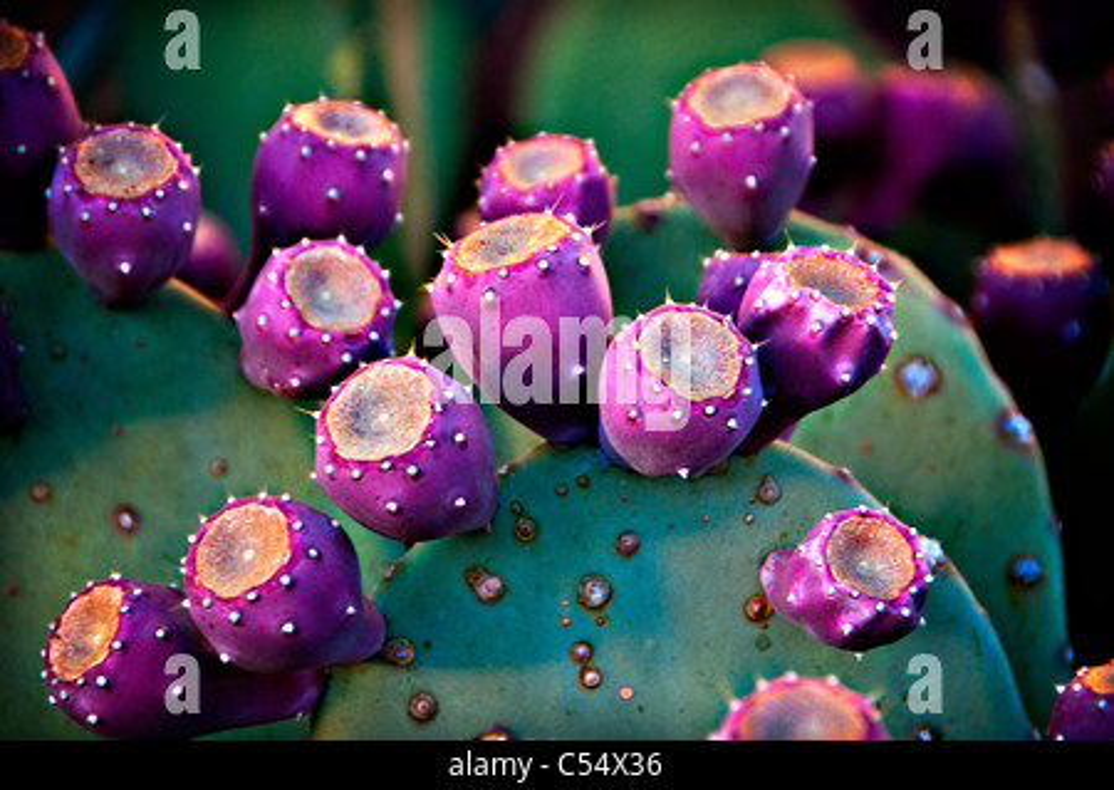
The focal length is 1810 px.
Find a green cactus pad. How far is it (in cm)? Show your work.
Position in the image: (642, 615)
Endpoints: (335, 674), (979, 610)
Size in the image = √((979 - 335)² + (674 - 610)²) = 647 px
Physical size ≈ 15.3 cm
Distance from the camera = focal length × physical size / size in the image = 1810 × 15.3 / 647 = 42.8 cm
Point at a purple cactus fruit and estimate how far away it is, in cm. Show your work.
Position in the image: (157, 669)
Endpoints: (50, 640), (308, 711)
Size in the image = √((308 - 50)² + (711 - 640)²) = 268 px
Physical size ≈ 6.0 cm
Distance from the camera = focal length × physical size / size in the image = 1810 × 6.0 / 268 = 40.5 cm
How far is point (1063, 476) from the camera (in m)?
0.555
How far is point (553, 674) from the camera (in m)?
0.422
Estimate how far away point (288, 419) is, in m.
0.484
